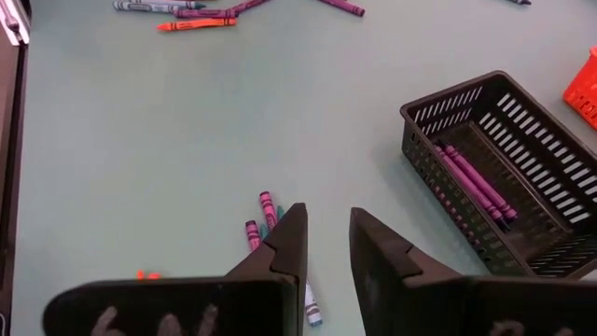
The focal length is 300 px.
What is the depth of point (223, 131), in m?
0.280
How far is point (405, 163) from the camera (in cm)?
27.0
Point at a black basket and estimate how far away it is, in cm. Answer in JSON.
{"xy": [438, 110], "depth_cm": 25.5}
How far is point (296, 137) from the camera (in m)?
0.280
